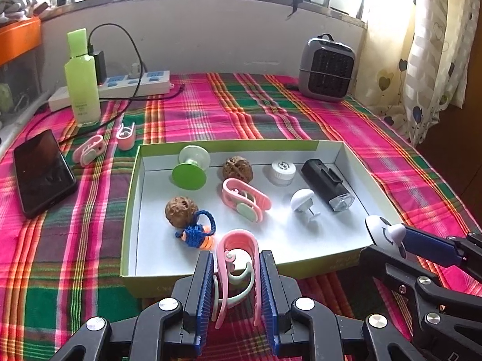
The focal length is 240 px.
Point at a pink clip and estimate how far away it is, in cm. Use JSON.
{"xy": [240, 196], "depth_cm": 21.5}
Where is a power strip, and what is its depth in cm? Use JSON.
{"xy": [155, 83], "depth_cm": 39.2}
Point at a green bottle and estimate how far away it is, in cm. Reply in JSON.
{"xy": [81, 79], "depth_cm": 26.7}
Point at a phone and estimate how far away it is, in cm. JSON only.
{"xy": [46, 180], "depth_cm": 21.6}
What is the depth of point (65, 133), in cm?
29.9
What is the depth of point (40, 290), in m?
0.143
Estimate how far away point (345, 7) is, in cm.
52.9
